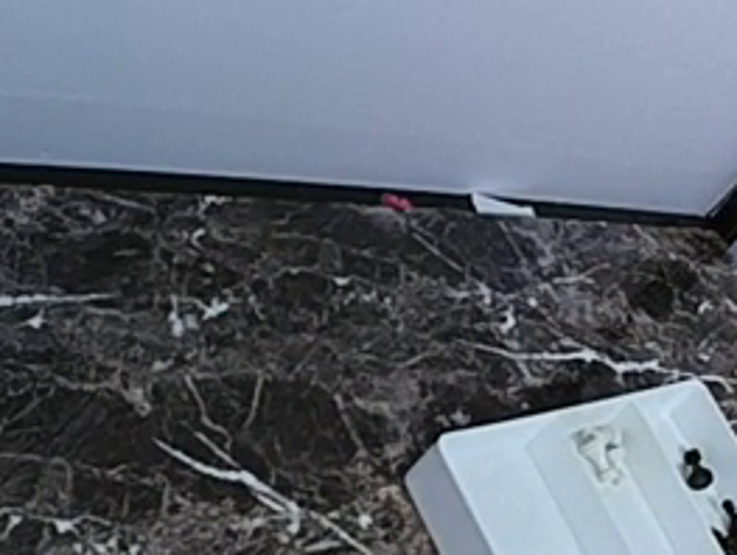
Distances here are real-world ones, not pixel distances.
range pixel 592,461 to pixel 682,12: 0.346 m
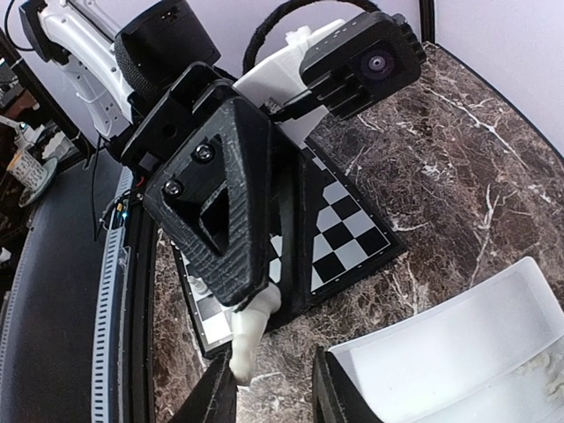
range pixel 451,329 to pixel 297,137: 0.279 m
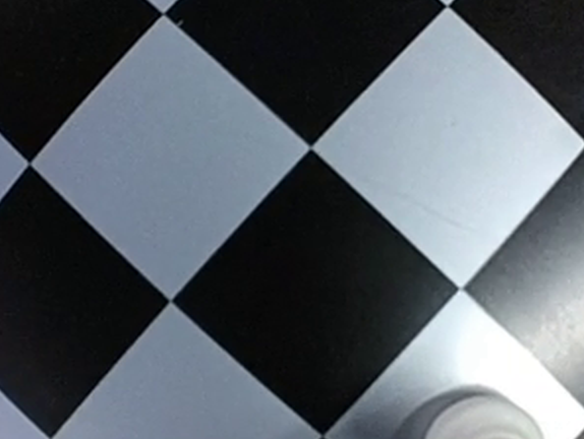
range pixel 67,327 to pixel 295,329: 0.036 m
